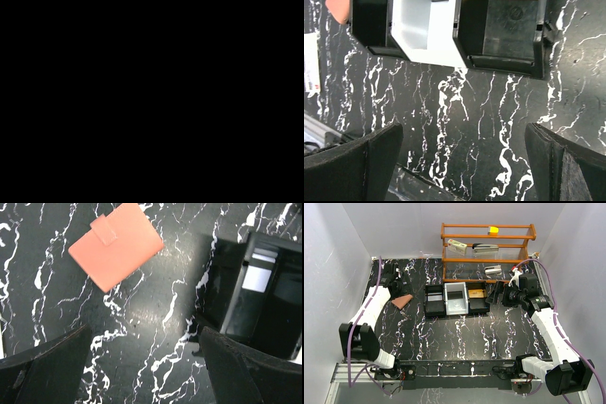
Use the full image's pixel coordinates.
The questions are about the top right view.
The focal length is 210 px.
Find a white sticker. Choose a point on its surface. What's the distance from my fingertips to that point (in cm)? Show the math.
Where the fingertips would meet: at (463, 125), depth ≈ 14.9 cm
White sticker: at (310, 62), depth ≈ 62.8 cm
Ahead = object depth − fingertip depth = 62.8 − 14.9 = 47.9 cm
Right of the fingertips ≈ -49.0 cm
Down from the fingertips ≈ -13.5 cm
Distance = √(ahead² + right² + down²) = √(47.9² + (-49.0)² + (-13.5)²) = 69.8 cm
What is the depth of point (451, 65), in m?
0.346
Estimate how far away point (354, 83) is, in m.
0.535
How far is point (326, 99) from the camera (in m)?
0.612
